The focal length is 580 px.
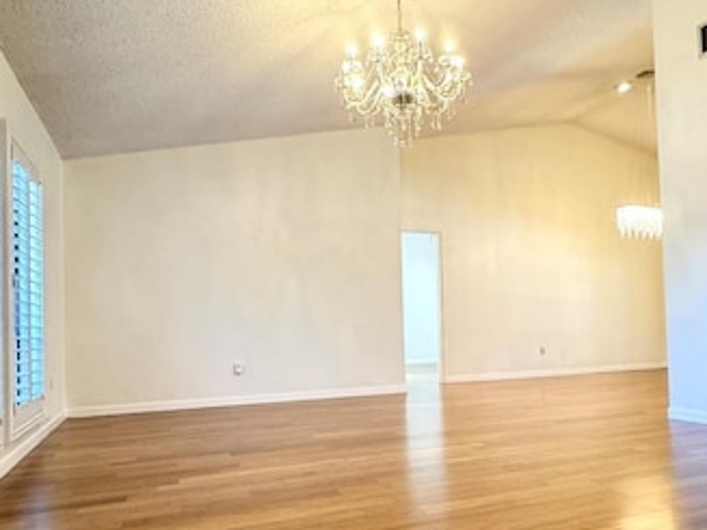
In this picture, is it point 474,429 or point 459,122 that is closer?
point 474,429

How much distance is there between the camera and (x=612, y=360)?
26.3ft

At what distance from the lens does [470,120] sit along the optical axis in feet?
22.6

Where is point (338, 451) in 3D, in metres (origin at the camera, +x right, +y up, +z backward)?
(-0.09, -1.13, -3.44)

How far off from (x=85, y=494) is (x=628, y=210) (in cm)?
645

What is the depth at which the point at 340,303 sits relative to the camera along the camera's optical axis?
601 cm

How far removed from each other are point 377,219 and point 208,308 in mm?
1974

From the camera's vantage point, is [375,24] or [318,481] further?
[375,24]

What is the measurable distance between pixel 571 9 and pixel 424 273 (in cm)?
588

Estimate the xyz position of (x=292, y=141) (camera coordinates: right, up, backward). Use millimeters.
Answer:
(-603, 1234, -6088)

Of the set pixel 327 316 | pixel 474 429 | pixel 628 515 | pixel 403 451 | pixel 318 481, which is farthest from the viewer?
pixel 327 316

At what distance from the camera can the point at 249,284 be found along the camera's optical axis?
578cm

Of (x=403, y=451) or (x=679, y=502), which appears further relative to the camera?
(x=403, y=451)

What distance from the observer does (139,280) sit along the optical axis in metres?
5.49

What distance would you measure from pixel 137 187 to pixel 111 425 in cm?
220

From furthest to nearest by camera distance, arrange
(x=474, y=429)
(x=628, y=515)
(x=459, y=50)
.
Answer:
(x=459, y=50) → (x=474, y=429) → (x=628, y=515)

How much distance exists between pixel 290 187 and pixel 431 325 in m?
4.90

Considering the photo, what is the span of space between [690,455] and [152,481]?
288 cm

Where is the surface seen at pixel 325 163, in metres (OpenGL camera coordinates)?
(-0.28, 1.03, -6.17)

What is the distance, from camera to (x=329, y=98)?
5163mm

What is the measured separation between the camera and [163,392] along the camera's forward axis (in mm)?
5457

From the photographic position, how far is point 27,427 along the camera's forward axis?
371cm

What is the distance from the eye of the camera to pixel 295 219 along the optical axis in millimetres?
5995
